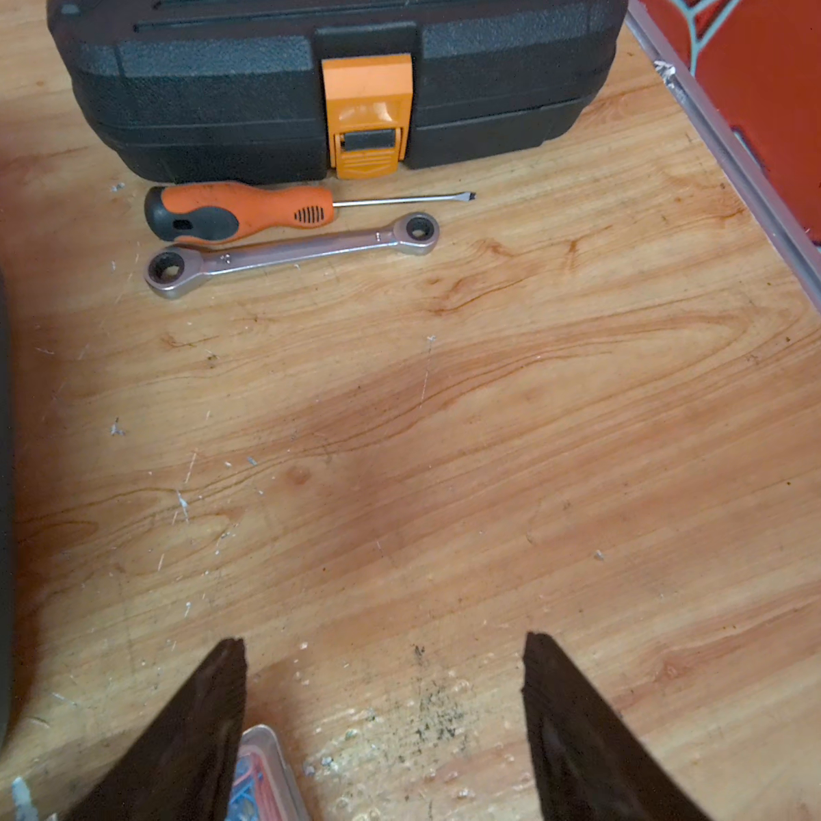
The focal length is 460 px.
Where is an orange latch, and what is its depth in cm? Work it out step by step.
Position in the image: (367, 83)
Endpoints: (327, 120), (410, 114)
Span in the image = sqrt((410 - 327)^2 + (120 - 114)^2) = 83 px
Actual span: about 3.6 cm
Distance from the camera = focal length * actual span / span in the image = 460 * 3.6 / 83 = 20.0 cm
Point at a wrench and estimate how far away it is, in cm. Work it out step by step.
Position in the image: (179, 269)
Endpoints: (145, 277), (438, 225)
Span in the image = sqrt((438 - 145)^2 + (277 - 225)^2) = 298 px
Actual span: about 14.0 cm
Distance from the camera = focal length * actual span / span in the image = 460 * 14.0 / 298 = 21.6 cm
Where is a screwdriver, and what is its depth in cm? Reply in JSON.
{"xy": [206, 212], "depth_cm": 20.5}
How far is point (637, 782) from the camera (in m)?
0.06
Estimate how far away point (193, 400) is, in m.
0.20
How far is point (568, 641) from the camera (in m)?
0.18
